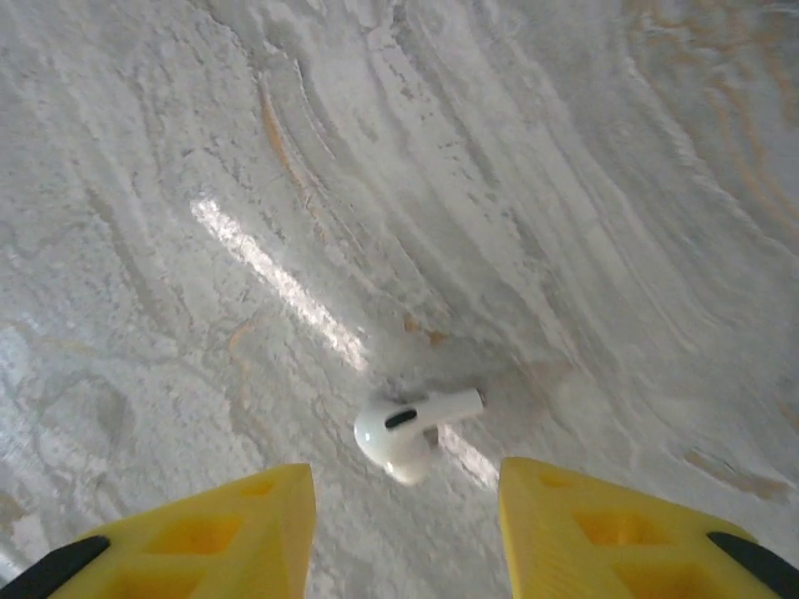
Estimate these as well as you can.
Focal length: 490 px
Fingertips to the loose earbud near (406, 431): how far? 27 millimeters
